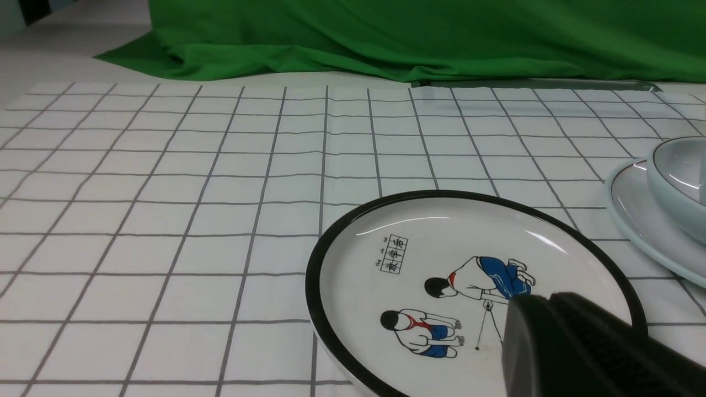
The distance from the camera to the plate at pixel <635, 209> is 38.3 centimeters.
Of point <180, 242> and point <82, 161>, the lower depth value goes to point <180, 242>.
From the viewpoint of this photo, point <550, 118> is 53.3 centimeters away.
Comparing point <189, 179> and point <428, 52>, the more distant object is point <428, 52>.
